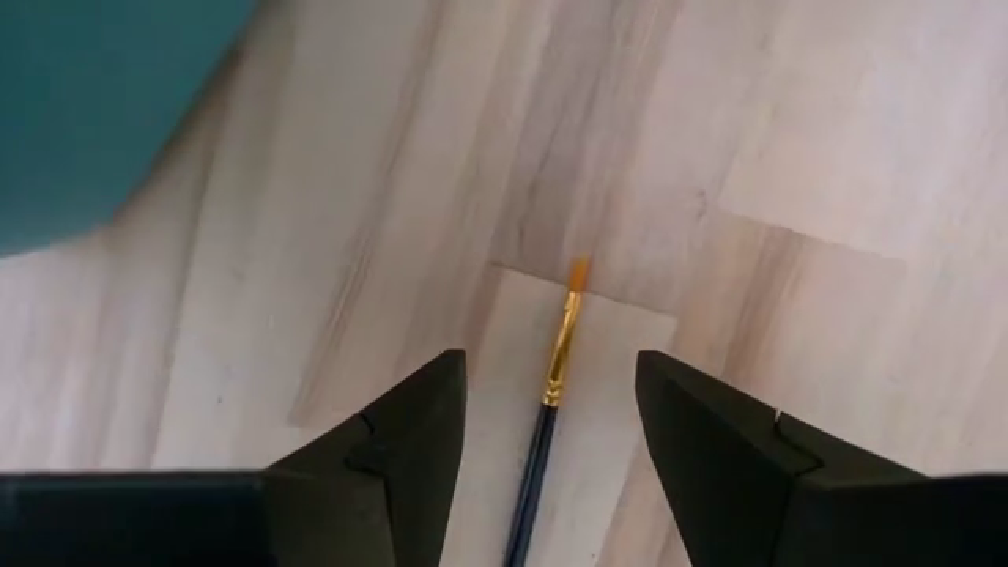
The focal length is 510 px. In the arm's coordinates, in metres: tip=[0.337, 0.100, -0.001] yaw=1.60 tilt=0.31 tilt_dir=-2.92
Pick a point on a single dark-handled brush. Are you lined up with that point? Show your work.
Single dark-handled brush: pixel (548, 413)
Where the gripper would land: (554, 371)
Error right in the image ≈ -0.002 m
Error up in the image ≈ -0.010 m
Image right, in the arm's axes = (cos(yaw), sin(yaw)) = (cos(1.60), sin(1.60)) = (-0.029, 1.000)
Image up, in the arm's axes = (-sin(yaw), cos(yaw)) = (-1.000, -0.029)
Move = error right · image right + error up · image up = -0.002 · (-0.029, 1.000) + (-0.010) · (-1.000, -0.029) = (0.010, -0.002) m
Target = tip + move = (0.337, 0.100) + (0.010, -0.002) = (0.347, 0.098) m
Length of the move = √(0.010² + (-0.002)²) = 0.010 m
Lined up (within 0.02 m)? 0.010 < 0.02, so yes
